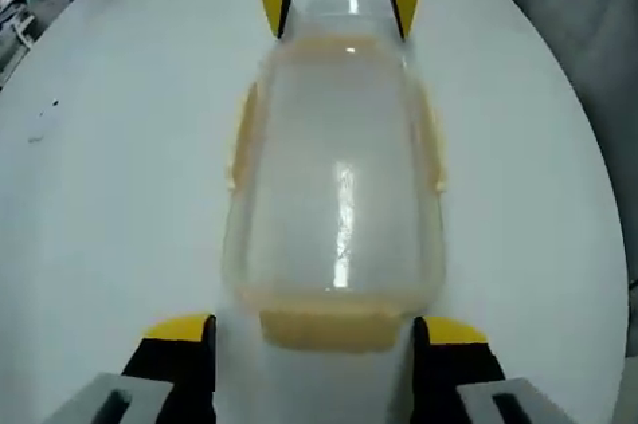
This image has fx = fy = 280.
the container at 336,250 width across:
4.6 inches
